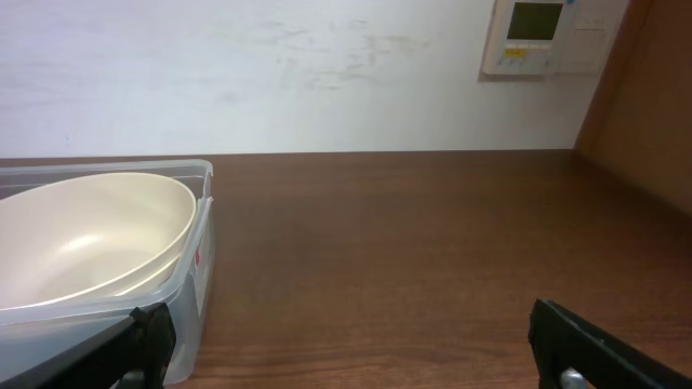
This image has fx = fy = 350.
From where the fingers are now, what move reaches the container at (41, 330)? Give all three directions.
Left: 0.159 m, then down: 0.070 m, then forward: 0.063 m.
